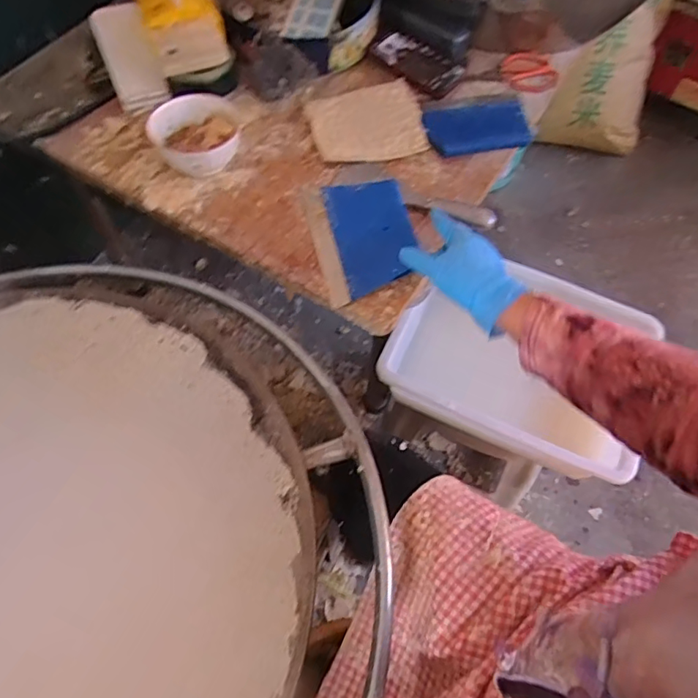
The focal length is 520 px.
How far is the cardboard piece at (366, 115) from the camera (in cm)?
76.8
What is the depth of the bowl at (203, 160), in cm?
71.1
